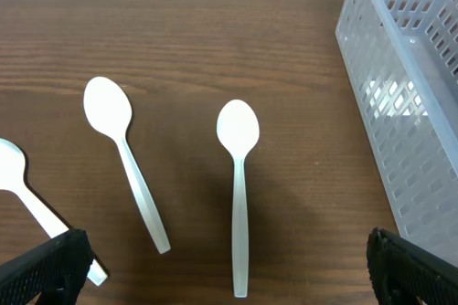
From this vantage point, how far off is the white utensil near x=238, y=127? about 26.3 centimetres
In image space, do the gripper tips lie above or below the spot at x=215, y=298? above
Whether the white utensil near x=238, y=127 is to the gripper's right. yep
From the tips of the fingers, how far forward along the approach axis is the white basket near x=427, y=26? about 29.1 centimetres
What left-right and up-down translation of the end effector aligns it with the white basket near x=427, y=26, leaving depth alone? right: 23.2 centimetres and up: 4.3 centimetres
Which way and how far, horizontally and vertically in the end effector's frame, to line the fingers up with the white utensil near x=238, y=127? right: 1.2 centimetres and down: 3.3 centimetres
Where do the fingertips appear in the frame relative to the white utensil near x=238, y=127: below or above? below
